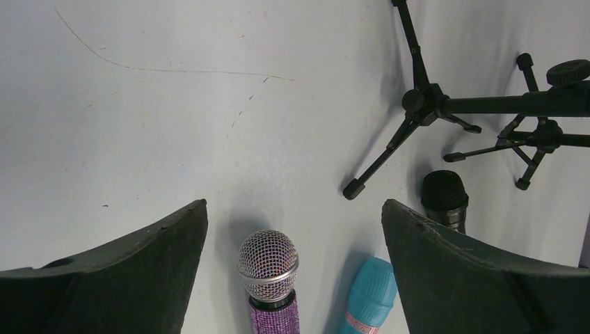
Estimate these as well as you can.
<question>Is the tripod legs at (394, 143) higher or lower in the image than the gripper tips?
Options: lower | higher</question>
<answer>higher</answer>
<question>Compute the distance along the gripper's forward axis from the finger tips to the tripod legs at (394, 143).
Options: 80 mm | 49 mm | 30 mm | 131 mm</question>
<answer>131 mm</answer>
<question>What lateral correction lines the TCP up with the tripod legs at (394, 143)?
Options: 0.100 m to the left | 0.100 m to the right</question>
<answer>0.100 m to the right</answer>
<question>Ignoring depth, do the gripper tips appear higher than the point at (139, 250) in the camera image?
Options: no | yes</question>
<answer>yes</answer>
